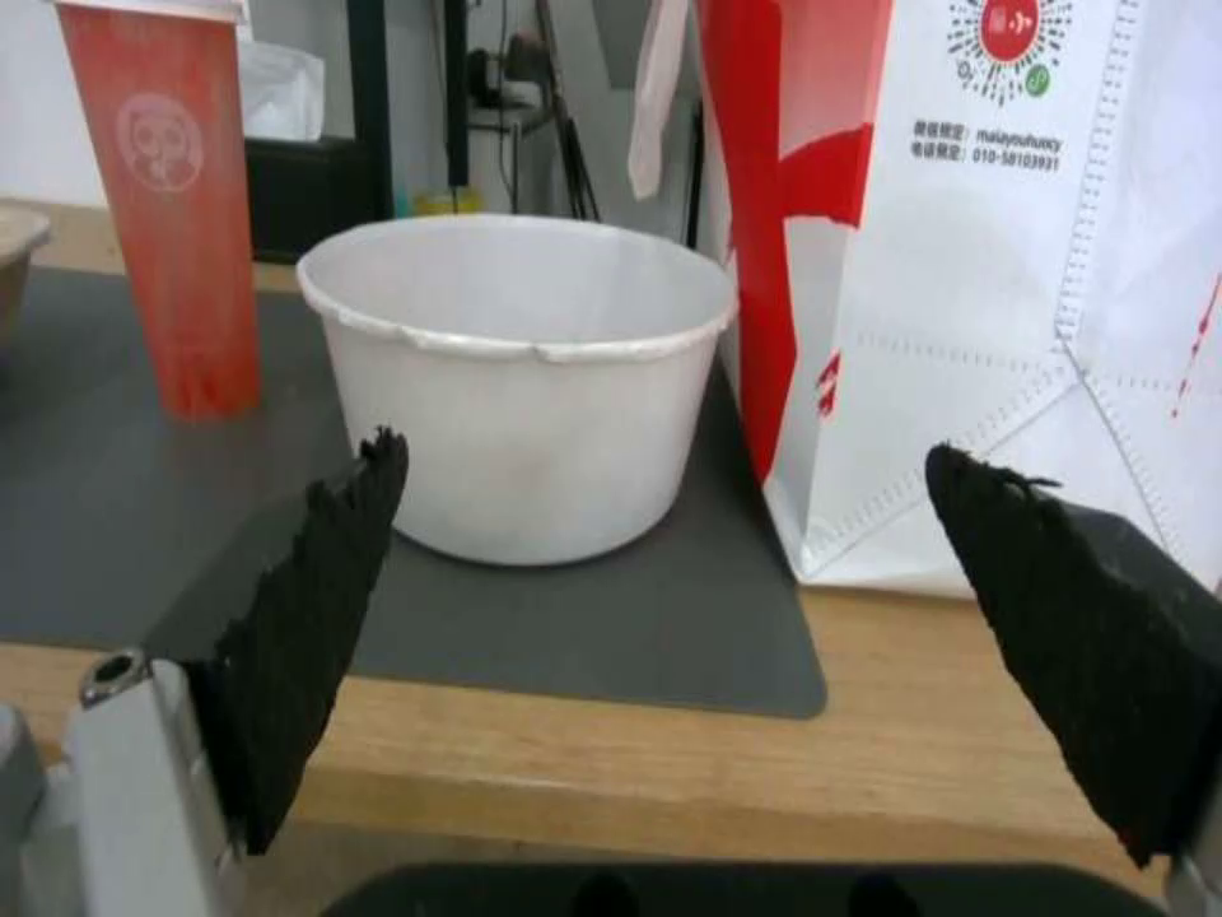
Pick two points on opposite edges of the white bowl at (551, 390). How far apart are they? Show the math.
Actual span ≈ 17.6 cm
Endpoints: (337, 390), (705, 390)
Span in pixels = 705 - 337 = 368 px
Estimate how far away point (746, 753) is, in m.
0.230
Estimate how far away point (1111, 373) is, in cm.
26.2
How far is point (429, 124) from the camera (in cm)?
131.6
